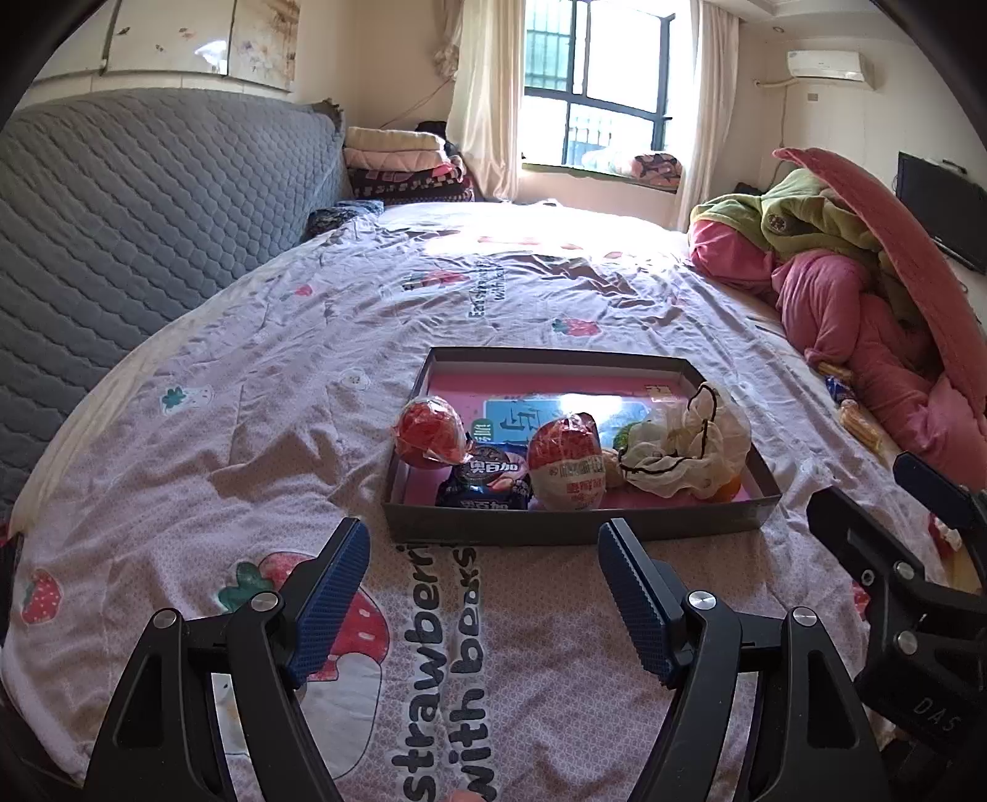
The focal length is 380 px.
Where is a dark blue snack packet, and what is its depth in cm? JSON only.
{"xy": [495, 480], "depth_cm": 25.7}
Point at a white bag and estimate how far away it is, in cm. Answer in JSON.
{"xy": [694, 443], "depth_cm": 23.6}
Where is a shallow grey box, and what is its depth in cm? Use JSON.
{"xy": [409, 522], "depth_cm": 23.8}
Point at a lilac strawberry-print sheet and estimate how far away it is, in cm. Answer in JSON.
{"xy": [491, 672], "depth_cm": 17.7}
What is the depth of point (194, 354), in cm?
41.5
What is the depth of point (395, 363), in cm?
41.9
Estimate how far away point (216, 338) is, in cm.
45.1
